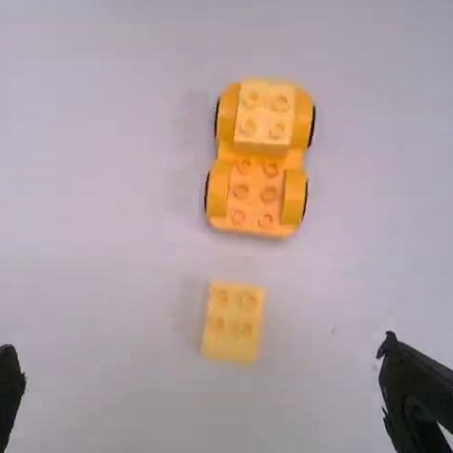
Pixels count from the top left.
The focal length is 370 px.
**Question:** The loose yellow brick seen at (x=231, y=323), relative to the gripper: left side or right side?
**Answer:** right

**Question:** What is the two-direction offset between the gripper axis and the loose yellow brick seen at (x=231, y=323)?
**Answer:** 1.8 cm to the right and 6.7 cm down

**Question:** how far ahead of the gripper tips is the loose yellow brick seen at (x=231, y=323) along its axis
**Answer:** 9.5 cm

